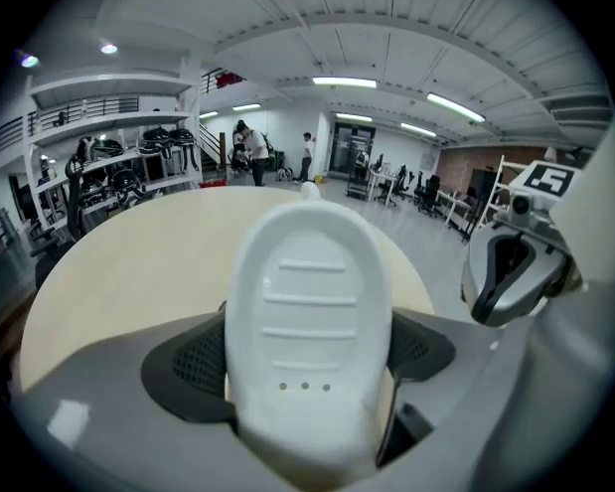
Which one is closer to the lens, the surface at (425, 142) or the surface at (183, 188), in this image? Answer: the surface at (183, 188)
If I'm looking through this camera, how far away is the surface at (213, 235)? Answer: 0.33 m
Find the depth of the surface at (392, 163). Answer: 5.86 m
